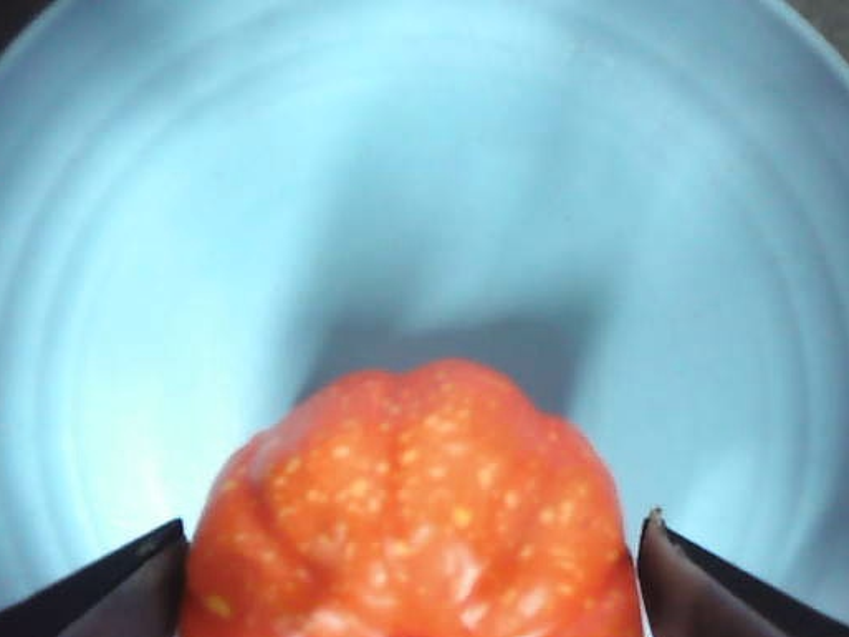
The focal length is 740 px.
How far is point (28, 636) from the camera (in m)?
0.09
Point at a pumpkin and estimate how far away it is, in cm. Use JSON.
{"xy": [411, 561], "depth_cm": 10.7}
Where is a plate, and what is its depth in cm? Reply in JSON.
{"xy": [121, 249], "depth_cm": 15.3}
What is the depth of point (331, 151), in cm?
15.2
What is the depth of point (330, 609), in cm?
10.7
